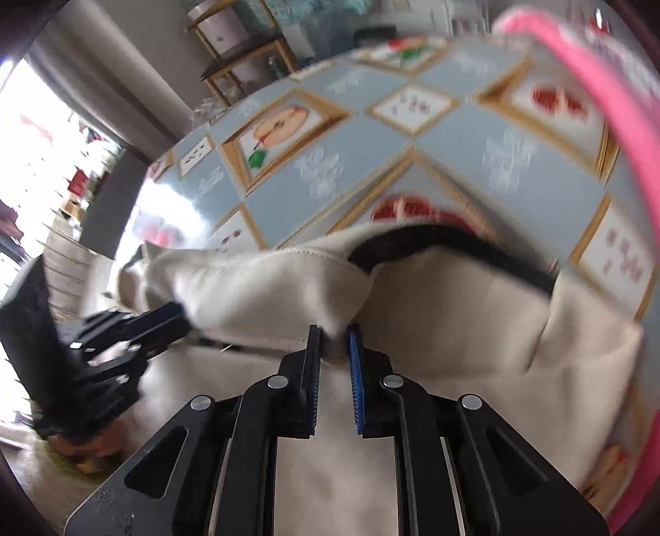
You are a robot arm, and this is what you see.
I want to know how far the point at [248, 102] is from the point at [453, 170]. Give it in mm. 306 millimetres
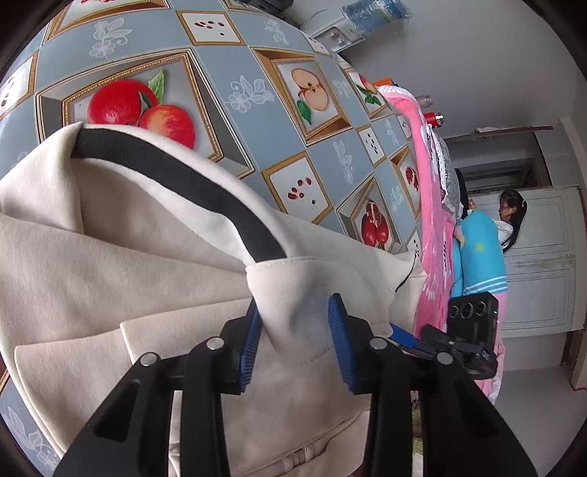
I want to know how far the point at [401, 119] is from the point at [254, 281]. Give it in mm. 515 millimetres
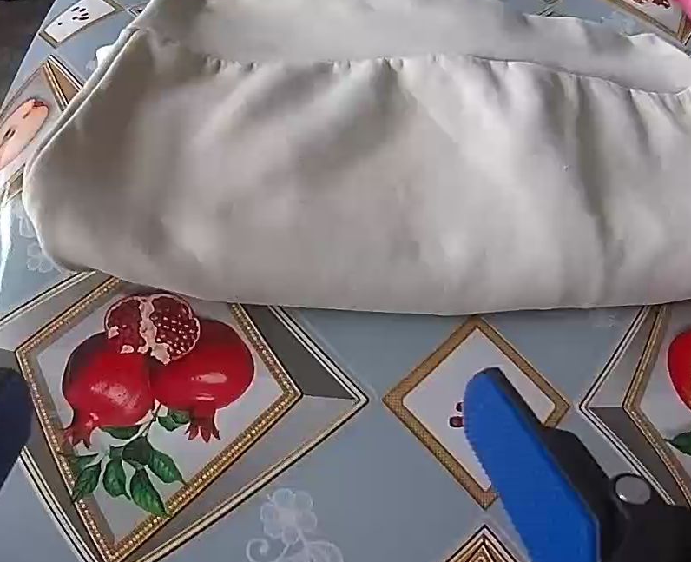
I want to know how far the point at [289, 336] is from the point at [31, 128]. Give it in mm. 217 millimetres
